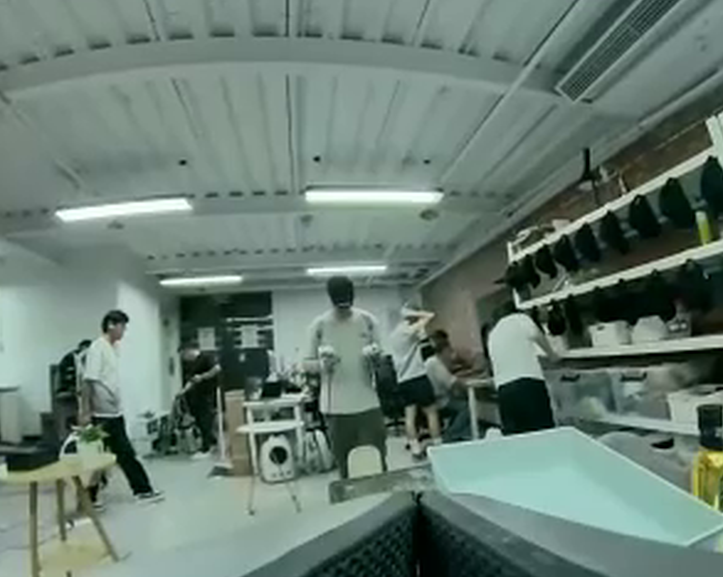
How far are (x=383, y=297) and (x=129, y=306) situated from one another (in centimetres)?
354.2

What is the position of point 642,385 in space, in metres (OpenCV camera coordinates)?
(1.573, 0.543, 1.704)

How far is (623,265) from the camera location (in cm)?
219.3

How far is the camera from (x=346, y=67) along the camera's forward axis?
6.573ft

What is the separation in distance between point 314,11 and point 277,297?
13.002ft

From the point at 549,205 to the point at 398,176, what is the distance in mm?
1596

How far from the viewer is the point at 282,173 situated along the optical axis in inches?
141.52

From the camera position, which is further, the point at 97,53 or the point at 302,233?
the point at 302,233

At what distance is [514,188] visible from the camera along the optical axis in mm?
4141

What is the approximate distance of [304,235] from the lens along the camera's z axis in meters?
5.03

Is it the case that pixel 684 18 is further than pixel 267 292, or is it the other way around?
pixel 267 292

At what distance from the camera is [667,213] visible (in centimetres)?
147.2

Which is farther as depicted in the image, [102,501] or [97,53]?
[102,501]

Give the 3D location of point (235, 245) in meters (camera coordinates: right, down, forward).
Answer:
(-1.762, -0.608, 5.158)

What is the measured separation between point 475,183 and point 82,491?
423.6 centimetres

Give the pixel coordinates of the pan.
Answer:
(593, 486)

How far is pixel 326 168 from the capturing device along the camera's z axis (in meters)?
3.57

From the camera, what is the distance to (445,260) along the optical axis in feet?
17.38
